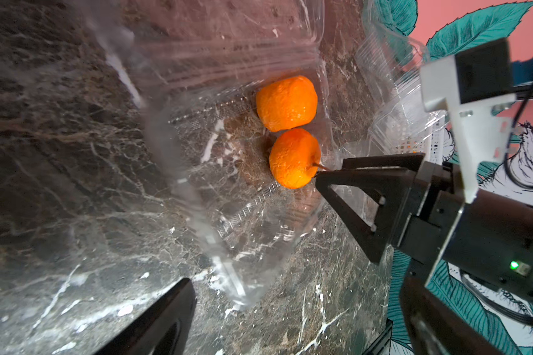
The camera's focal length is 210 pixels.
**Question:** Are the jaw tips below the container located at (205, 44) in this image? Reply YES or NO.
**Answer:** YES.

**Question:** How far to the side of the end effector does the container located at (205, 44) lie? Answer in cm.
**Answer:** That's 7.2 centimetres left.

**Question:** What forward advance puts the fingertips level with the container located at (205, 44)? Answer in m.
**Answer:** Still 0.132 metres.

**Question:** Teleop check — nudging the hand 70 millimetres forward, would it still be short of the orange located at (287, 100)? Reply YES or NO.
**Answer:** YES

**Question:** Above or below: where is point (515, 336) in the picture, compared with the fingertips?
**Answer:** In the picture, point (515, 336) is below the fingertips.

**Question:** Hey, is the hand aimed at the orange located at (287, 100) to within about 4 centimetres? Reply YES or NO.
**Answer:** NO

